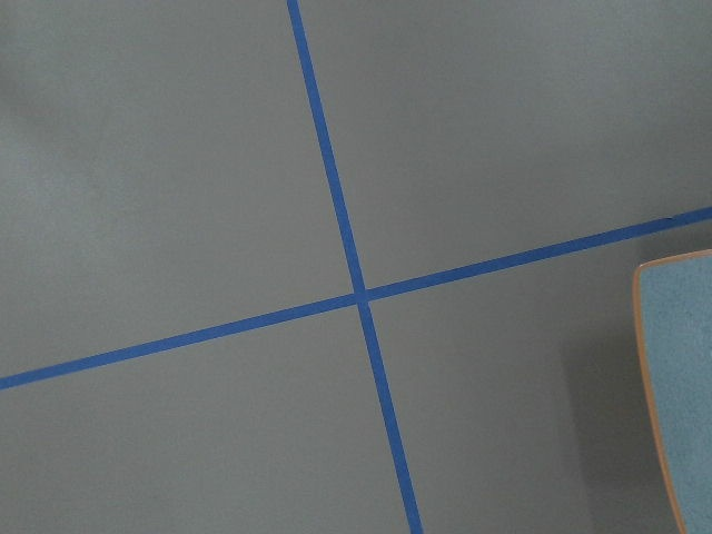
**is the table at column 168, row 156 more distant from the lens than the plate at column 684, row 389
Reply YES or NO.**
YES

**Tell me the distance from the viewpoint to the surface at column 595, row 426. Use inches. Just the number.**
16.3

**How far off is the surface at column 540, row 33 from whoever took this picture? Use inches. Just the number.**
18.3

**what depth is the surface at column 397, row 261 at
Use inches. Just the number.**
17.6

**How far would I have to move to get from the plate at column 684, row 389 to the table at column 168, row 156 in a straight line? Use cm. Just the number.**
46.1

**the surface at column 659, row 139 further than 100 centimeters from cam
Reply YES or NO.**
NO

